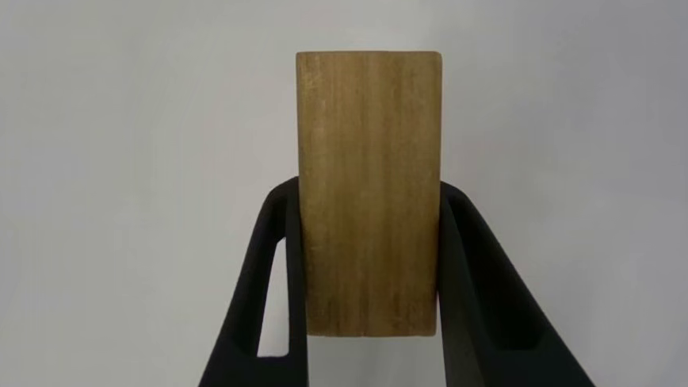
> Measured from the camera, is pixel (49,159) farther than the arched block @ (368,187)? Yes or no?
Yes.
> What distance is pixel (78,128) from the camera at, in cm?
20.6 centimeters.
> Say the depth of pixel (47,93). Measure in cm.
20.6 centimeters.
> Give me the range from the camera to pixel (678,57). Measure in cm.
19.9 centimeters.
